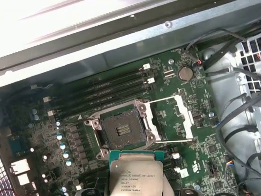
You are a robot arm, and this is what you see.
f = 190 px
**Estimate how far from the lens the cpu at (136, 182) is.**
145 mm

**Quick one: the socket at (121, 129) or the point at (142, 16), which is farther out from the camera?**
the socket at (121, 129)

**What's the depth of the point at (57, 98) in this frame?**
276 mm

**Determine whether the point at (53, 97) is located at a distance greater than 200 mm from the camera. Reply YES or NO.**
YES

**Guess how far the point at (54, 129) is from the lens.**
279 mm

